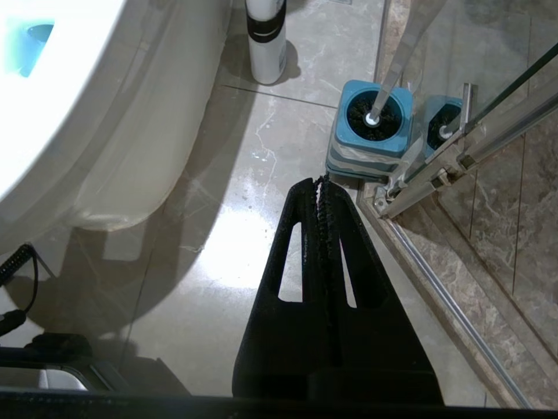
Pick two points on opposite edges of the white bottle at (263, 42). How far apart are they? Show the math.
Physical span ≈ 6.0 cm
Edge pixels: (249, 42), (285, 42)
Span in pixels = 285 - 249 = 36 px
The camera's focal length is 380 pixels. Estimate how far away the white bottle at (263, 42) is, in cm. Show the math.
Distance = focal length × physical span / span in pixels = 380 × 6.0 / 36 = 63.3 cm
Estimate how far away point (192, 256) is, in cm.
64.3
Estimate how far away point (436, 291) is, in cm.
57.8
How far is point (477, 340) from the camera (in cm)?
56.5
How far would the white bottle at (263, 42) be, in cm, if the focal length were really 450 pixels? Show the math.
Distance = focal length × physical span / span in pixels = 450 × 6.0 / 36 = 75.0 cm
